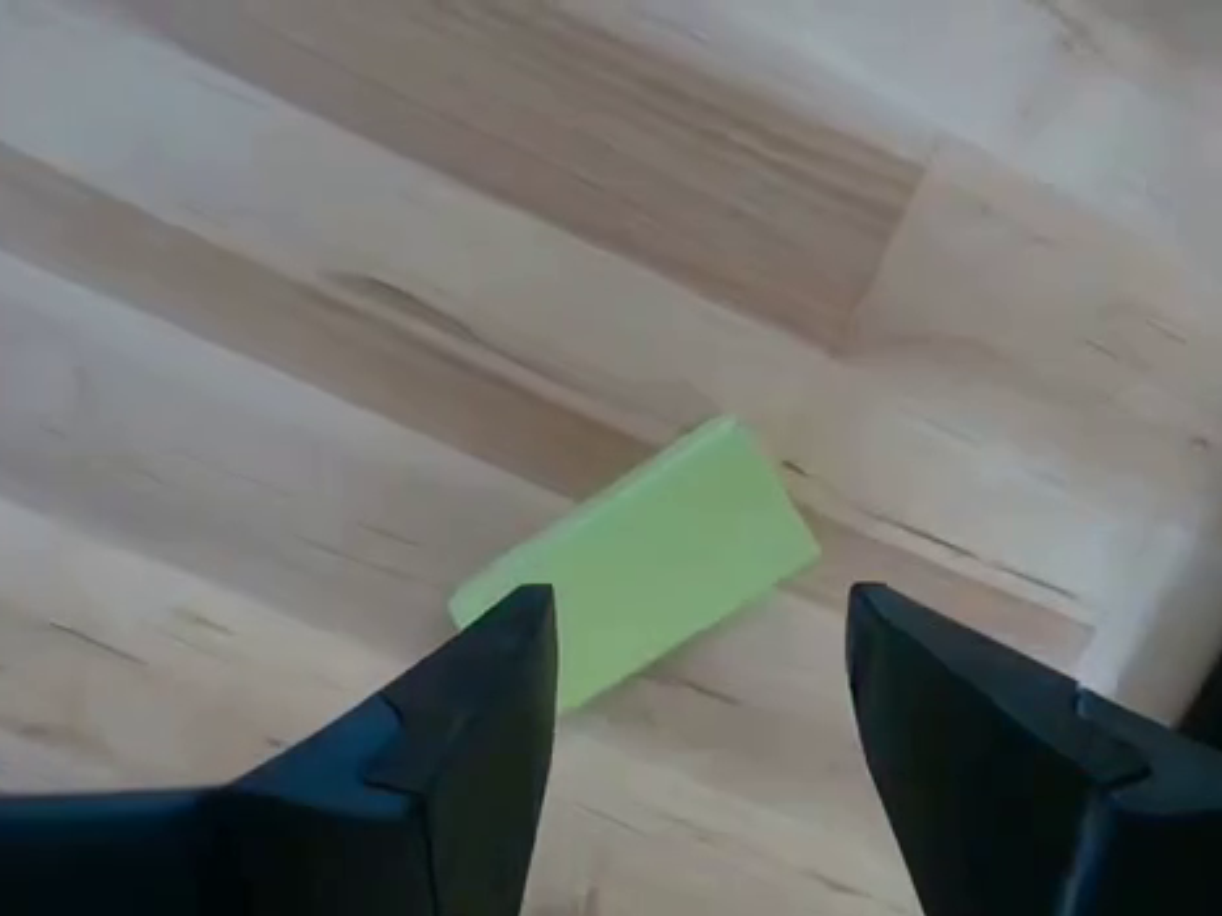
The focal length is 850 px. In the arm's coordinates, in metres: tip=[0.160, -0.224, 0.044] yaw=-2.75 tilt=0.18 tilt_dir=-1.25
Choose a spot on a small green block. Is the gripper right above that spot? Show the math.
Small green block: pixel (642, 566)
Spot straight below the gripper: (688, 538)
Offset right in the image ≈ -0.009 m
Offset up in the image ≈ -0.005 m
Image right, in the arm's axes = (cos(yaw), sin(yaw)) = (cos(-2.75), sin(-2.75)) = (-0.924, -0.382)
Image up, in the arm's axes = (-sin(yaw), cos(yaw)) = (0.382, -0.924)
Move = offset right × image right + offset up × image up = -0.009 × (-0.924, -0.382) + (-0.005) × (0.382, -0.924) = (0.006, 0.008) m
Target = tip + move = (0.160, -0.224) + (0.006, 0.008) = (0.166, -0.216) m
Length of the move = √(0.006² + 0.008²) = 0.010 m
Lined up (within 0.02 m)? 0.010 < 0.02, so yes
